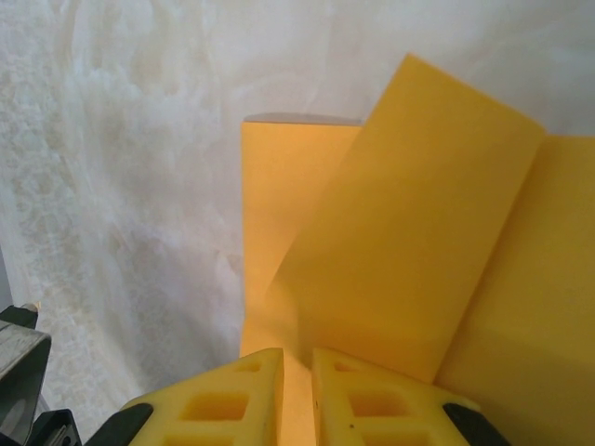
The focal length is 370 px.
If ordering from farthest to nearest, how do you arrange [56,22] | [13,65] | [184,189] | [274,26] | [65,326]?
1. [65,326]
2. [13,65]
3. [56,22]
4. [184,189]
5. [274,26]

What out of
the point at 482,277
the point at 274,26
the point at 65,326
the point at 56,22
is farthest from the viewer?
the point at 65,326

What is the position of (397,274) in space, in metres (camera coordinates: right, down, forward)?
(0.019, 0.009, 0.069)

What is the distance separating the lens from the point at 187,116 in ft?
0.365

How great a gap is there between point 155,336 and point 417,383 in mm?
127

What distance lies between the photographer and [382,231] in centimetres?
7.0

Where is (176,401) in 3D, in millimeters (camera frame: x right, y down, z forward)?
(-22, 31, 64)

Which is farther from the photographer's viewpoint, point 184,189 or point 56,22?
point 56,22

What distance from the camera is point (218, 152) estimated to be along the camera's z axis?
10.4cm

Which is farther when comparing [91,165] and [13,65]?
[13,65]

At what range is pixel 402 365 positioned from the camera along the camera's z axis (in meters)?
0.073

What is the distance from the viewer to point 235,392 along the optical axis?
0.069 meters

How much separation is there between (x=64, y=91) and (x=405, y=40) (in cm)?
18.1

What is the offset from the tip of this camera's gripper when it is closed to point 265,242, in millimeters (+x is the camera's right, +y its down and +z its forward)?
(-9, -31, 2)

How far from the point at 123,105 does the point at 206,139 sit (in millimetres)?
55

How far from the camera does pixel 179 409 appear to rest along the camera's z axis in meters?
0.062

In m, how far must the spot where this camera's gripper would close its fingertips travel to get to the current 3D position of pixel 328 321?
0.019

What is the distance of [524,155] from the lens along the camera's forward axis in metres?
0.053

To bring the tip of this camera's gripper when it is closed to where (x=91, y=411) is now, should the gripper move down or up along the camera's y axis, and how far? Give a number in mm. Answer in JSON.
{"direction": "down", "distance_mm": 104}

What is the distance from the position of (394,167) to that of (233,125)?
5.0 cm

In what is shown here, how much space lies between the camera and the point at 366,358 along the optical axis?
78 mm

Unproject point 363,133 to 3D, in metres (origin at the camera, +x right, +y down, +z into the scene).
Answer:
(0.012, -0.018, 0.069)

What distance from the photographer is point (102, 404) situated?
0.247m

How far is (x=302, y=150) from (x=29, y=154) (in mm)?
255

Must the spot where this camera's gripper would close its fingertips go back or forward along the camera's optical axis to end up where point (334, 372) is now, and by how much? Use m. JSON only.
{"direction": "back", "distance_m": 0.018}

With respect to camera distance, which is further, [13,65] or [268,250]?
[13,65]

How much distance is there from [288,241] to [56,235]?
0.222 m
